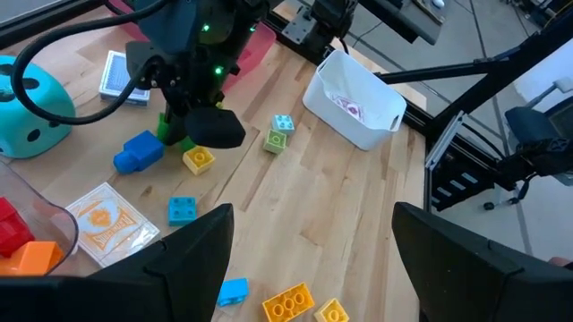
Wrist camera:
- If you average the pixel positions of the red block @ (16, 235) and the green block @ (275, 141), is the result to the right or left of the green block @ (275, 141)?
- left
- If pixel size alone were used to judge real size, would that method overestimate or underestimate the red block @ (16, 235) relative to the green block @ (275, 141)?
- overestimate
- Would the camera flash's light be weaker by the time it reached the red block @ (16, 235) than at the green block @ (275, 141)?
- no
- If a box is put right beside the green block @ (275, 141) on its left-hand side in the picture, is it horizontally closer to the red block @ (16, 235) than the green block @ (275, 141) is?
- yes
